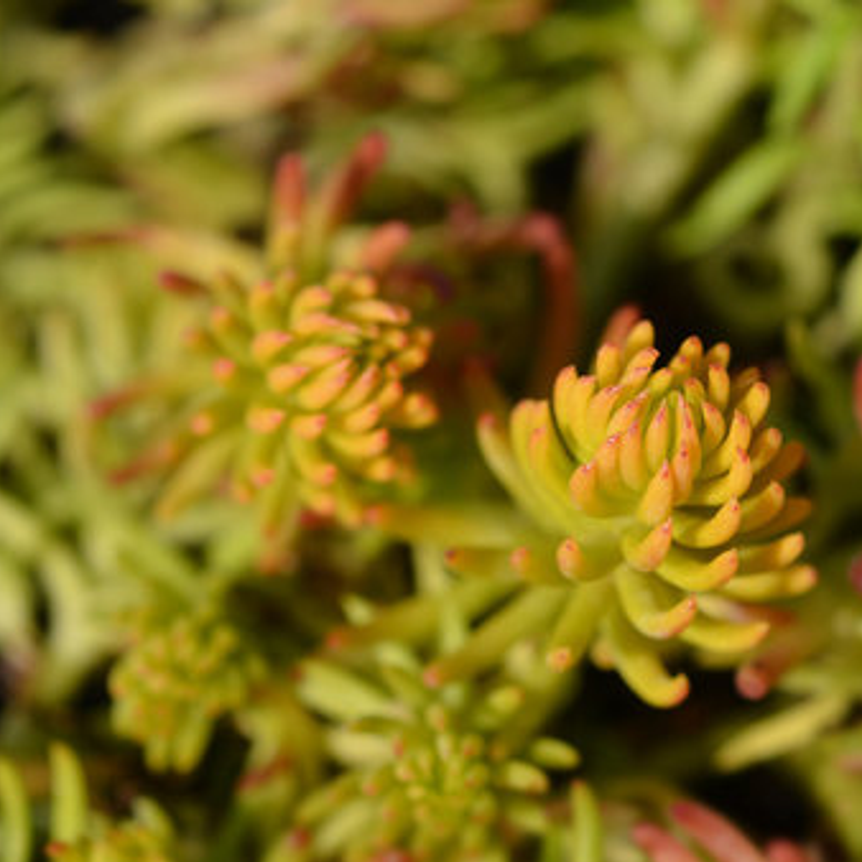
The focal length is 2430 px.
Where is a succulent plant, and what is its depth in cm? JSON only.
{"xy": [638, 513], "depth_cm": 18.4}
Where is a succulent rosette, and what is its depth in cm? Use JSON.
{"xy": [299, 368], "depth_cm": 19.1}
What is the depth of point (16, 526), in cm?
22.8
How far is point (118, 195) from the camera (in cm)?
24.9
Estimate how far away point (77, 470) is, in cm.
23.1
